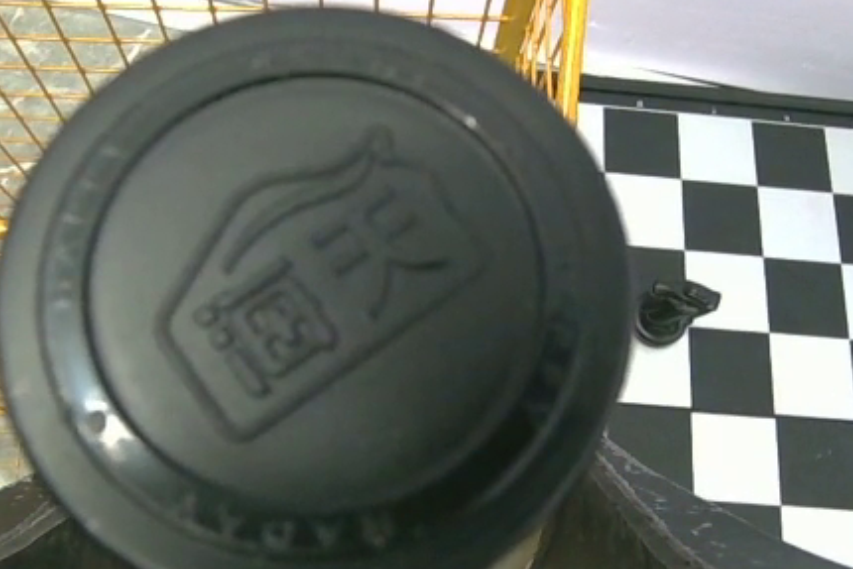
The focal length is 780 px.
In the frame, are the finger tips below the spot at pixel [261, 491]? no
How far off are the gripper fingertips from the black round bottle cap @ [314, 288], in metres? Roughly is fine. 0.08 metres
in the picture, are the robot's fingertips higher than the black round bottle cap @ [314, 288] no
